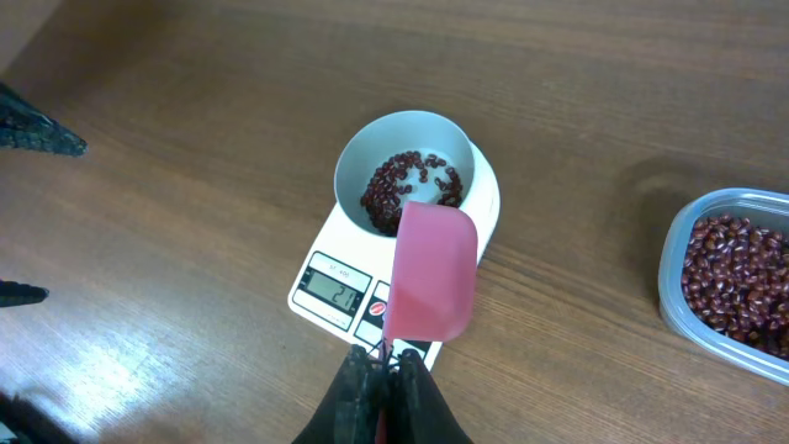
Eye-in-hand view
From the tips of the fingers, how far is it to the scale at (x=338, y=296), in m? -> 0.290m
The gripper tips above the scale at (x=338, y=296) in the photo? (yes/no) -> No
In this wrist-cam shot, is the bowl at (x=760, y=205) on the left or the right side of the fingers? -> Right
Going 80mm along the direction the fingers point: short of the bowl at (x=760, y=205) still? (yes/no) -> Yes
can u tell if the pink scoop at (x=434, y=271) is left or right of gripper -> Right
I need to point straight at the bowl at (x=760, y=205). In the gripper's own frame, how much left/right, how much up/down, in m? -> Right: 0.251m, down: 0.031m
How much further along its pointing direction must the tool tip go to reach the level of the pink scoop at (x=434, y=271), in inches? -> 0.7in
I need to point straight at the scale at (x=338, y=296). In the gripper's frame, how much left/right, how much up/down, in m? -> Left: 0.051m, down: 0.150m
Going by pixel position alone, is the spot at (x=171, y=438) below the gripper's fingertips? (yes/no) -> Yes
